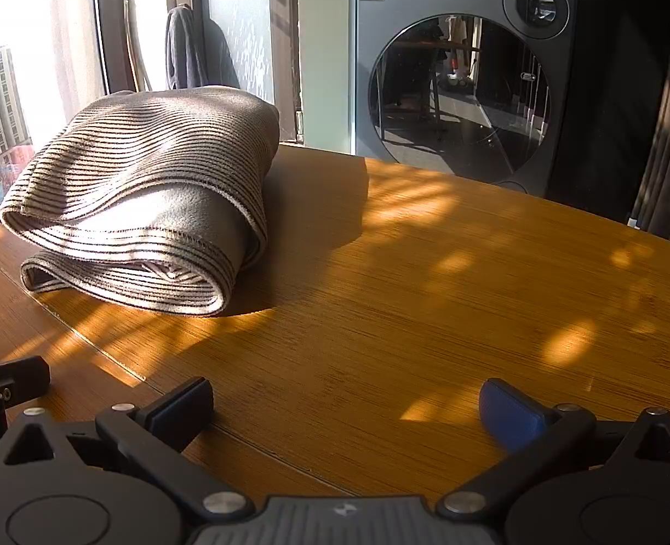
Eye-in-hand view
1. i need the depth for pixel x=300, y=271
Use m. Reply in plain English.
From the lens, pixel x=300, y=271 is about 0.220 metres away.
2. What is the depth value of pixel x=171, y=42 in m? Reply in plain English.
Seen from the camera, pixel x=171, y=42 lies at a depth of 1.055 metres.
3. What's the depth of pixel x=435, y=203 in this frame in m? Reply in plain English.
The z-distance from the camera to pixel x=435, y=203 is 0.281 metres.
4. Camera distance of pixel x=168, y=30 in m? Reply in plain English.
Pixel x=168, y=30 lies at roughly 1.036 metres from the camera.
